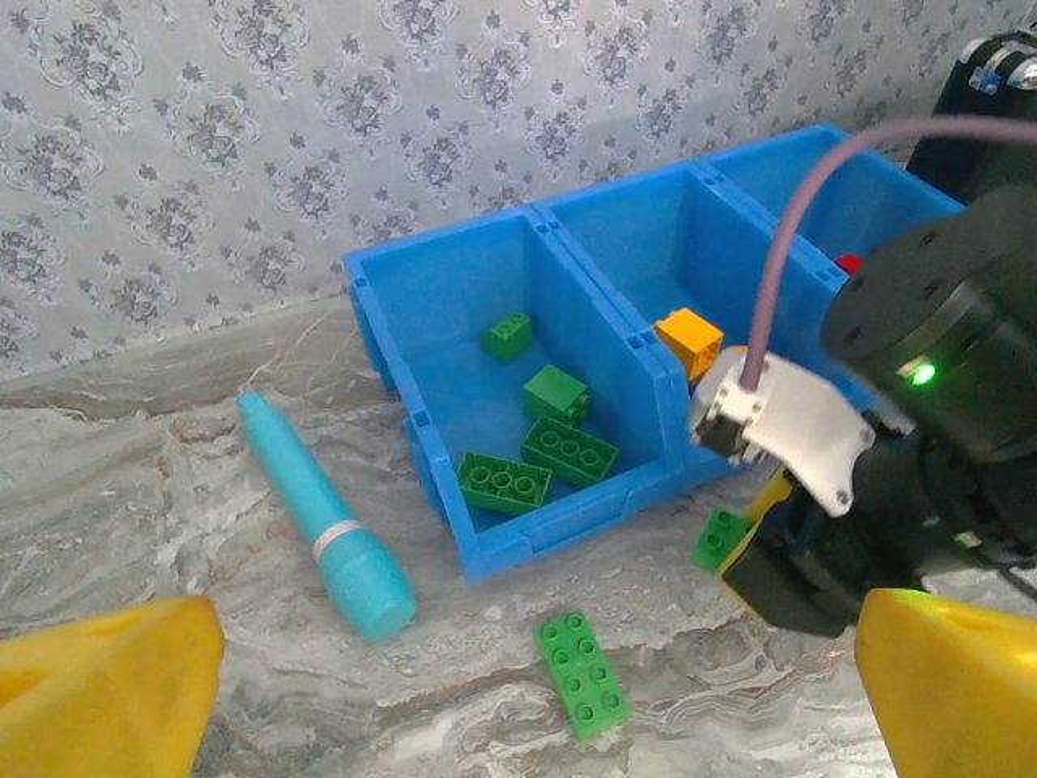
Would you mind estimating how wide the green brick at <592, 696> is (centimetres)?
3.1
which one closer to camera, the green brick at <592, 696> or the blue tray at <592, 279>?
green brick
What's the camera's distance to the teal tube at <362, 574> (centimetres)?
37.6
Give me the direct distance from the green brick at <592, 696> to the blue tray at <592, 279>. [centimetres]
26.4
